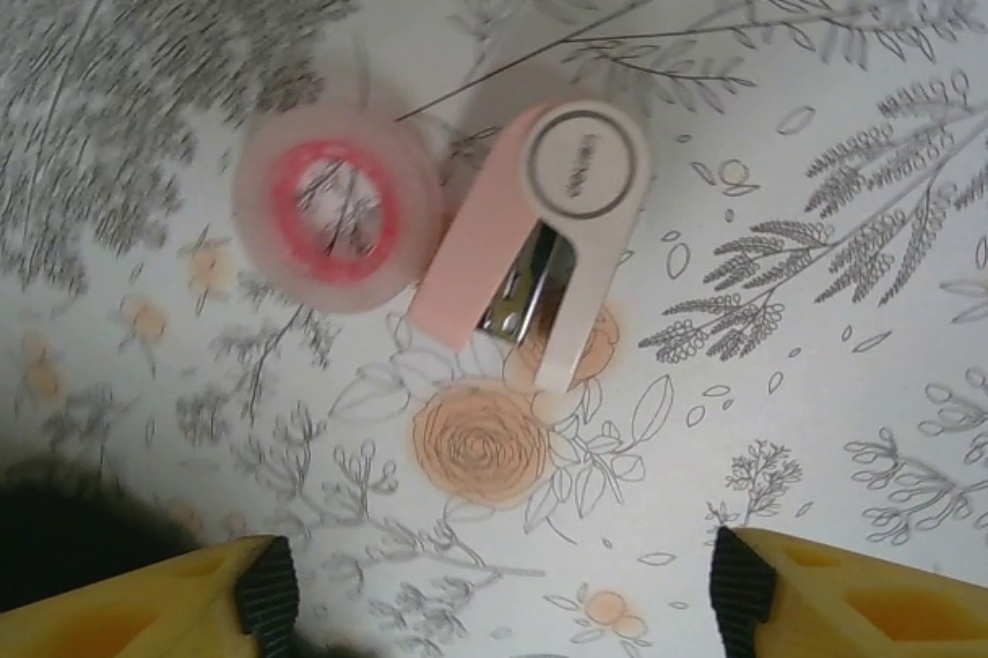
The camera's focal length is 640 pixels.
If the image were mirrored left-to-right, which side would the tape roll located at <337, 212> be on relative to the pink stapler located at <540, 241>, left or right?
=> right
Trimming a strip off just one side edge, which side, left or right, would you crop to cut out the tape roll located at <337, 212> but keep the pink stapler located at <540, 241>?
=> left
